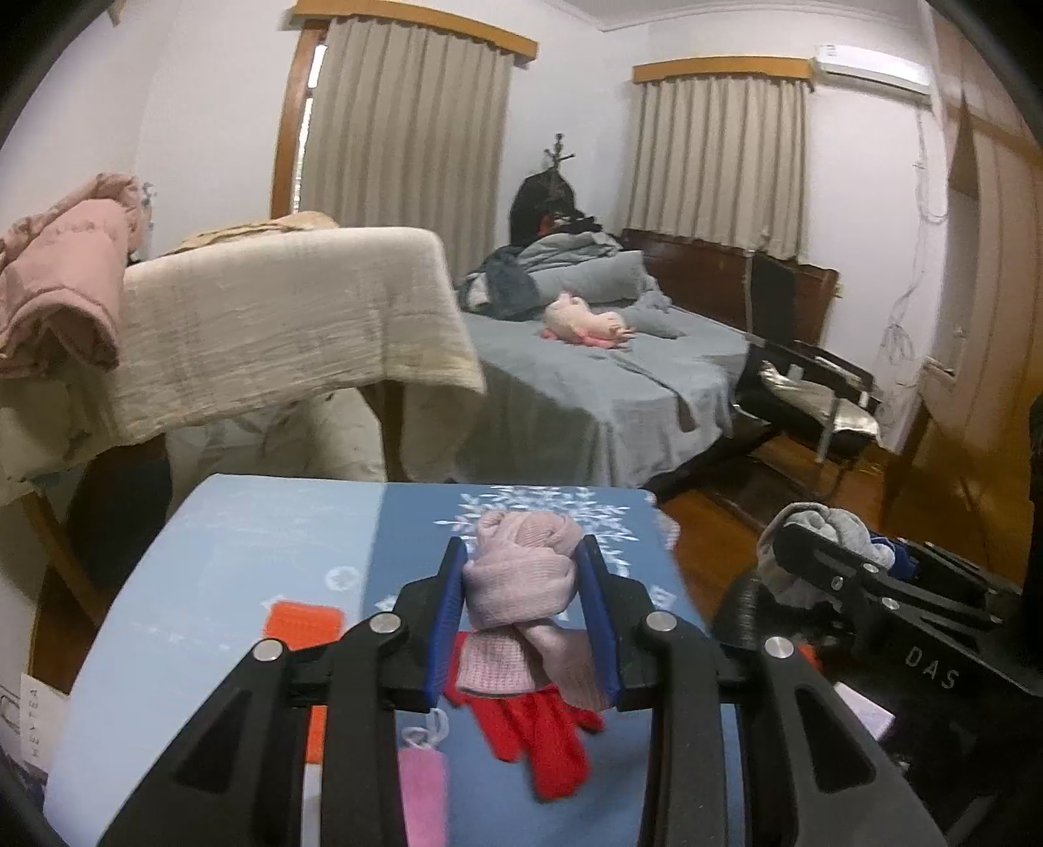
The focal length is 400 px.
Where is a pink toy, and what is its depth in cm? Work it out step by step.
Pixel: (570, 322)
Opposite edges: (544, 312), (634, 332)
Apparent size = sqrt((634 - 544)^2 + (332 - 312)^2) = 92 px
Physical size ≈ 31.2 cm
Distance = focal length * physical size / apparent size = 400 * 31.2 / 92 = 135.7 cm
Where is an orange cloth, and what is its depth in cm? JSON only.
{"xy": [302, 625], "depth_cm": 25.2}
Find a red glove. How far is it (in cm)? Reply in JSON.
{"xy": [538, 724], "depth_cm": 21.2}
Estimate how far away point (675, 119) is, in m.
2.102
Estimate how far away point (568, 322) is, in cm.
127.4
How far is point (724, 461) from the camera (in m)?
1.543
